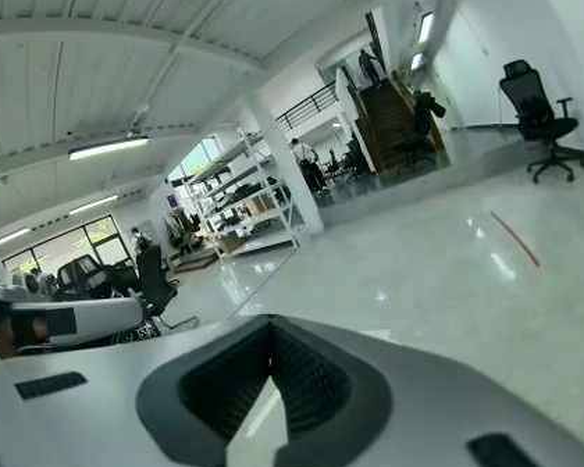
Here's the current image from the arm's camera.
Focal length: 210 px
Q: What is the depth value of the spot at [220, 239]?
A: About 395.0 centimeters from the camera.
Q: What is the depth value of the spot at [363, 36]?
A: About 553.5 centimeters from the camera.
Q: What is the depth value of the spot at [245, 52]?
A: About 222.1 centimeters from the camera.
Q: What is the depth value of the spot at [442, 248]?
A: About 147.1 centimeters from the camera.
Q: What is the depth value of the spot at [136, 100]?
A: About 201.9 centimeters from the camera.
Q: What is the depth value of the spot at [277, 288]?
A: About 216.1 centimeters from the camera.
